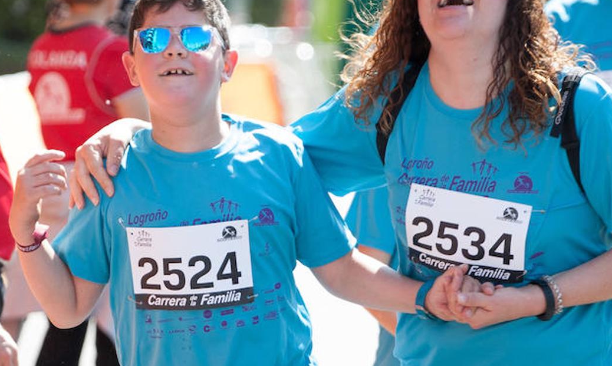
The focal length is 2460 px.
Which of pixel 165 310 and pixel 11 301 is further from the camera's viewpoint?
pixel 11 301

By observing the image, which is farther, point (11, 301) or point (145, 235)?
point (11, 301)

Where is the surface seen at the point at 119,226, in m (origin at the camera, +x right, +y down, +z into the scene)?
(-0.45, 0.11, 6.02)

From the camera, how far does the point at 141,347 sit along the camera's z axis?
601 centimetres

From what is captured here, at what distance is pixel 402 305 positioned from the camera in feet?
20.2

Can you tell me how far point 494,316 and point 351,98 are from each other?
101 centimetres

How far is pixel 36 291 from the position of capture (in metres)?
6.00

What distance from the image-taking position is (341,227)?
629cm

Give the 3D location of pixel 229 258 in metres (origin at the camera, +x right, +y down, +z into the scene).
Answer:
(-0.19, 0.18, 5.95)

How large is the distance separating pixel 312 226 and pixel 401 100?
0.43 meters

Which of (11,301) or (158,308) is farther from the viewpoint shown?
(11,301)

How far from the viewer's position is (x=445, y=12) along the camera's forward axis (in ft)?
19.9

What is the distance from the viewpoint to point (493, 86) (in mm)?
6070

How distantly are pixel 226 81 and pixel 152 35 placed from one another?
0.56 m

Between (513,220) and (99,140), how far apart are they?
1.09m

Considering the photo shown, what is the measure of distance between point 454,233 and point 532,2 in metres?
0.64

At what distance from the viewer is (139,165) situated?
6146mm

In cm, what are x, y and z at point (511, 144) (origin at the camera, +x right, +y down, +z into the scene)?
(49, -9, 590)

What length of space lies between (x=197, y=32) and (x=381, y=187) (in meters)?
1.37

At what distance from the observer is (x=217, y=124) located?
6187 mm

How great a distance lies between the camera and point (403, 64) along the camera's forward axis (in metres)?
6.55
